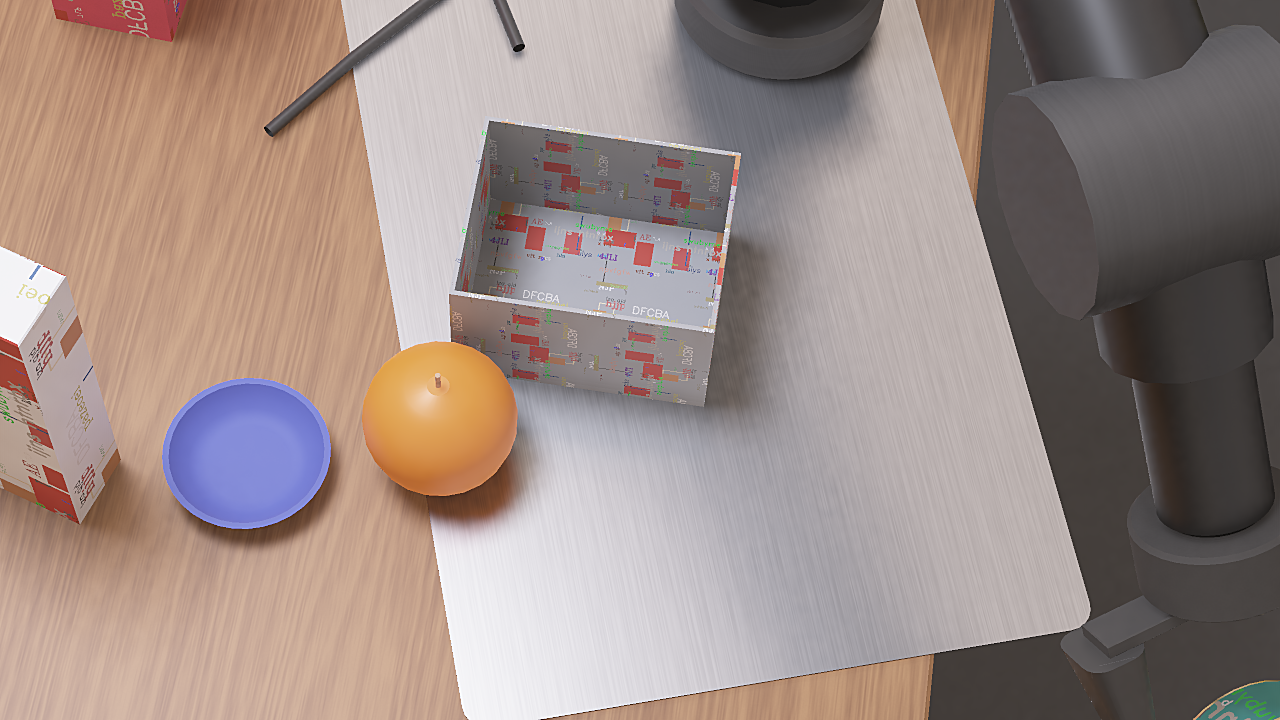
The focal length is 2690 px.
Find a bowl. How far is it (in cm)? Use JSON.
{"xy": [246, 453], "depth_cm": 127.1}
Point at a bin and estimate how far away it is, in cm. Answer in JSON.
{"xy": [594, 256], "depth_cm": 132.9}
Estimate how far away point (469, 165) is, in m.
1.354
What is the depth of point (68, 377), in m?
1.165
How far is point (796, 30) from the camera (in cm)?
135.8
